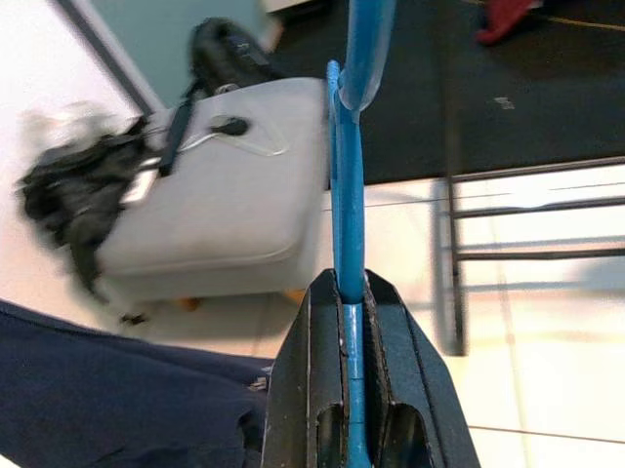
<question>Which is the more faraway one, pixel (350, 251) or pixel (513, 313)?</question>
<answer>pixel (513, 313)</answer>
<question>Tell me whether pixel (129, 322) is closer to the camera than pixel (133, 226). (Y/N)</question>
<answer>N</answer>
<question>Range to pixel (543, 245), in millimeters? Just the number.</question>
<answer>879</answer>
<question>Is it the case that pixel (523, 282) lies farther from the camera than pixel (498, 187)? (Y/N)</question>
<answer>N</answer>
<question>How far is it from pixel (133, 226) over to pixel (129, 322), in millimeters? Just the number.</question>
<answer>261</answer>
